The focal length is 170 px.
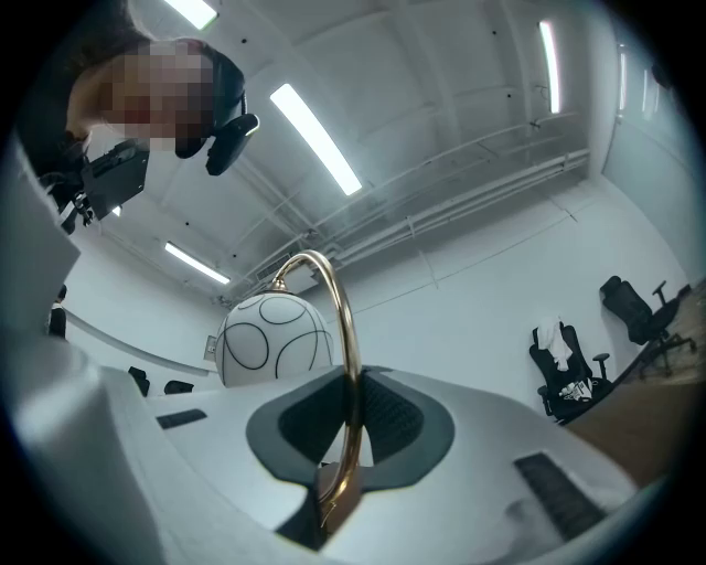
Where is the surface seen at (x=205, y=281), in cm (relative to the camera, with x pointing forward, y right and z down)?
(279.2, -312.5, 4.8)

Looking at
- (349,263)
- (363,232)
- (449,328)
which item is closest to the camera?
(449,328)

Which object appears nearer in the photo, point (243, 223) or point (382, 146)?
point (382, 146)

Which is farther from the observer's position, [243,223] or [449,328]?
[243,223]

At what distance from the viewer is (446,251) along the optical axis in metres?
2.062

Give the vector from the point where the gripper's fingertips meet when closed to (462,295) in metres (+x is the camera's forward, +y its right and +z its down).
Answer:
(1.609, 1.253, 0.127)

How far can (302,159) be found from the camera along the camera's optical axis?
1803mm

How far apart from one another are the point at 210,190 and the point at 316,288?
2.326m

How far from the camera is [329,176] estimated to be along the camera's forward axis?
2029 millimetres

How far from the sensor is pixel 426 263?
213.3 centimetres

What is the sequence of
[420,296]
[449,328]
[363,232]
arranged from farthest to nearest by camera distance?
[363,232] → [420,296] → [449,328]

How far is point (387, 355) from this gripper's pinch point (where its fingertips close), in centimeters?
197.9

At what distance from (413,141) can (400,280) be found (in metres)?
1.971

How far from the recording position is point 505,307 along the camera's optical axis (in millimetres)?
1402

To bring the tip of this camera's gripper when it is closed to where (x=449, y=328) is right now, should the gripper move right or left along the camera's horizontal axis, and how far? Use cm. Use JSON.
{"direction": "right", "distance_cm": 104.8}

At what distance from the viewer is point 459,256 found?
1.931 meters

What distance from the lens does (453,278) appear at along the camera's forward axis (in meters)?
1.852

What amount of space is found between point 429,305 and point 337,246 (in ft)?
4.887

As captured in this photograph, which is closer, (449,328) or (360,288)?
(449,328)

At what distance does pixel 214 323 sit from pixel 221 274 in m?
1.574

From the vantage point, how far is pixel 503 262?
1592mm

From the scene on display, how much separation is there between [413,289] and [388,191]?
1.494 m

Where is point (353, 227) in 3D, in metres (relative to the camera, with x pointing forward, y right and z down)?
(2.372, -0.018, -0.761)

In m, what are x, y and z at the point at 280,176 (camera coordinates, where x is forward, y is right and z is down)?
(1.912, -0.995, -1.394)

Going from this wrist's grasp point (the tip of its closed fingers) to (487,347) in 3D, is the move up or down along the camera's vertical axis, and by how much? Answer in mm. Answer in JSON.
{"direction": "down", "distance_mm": 633}

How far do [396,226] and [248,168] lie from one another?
205.7cm

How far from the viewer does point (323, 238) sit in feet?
8.453
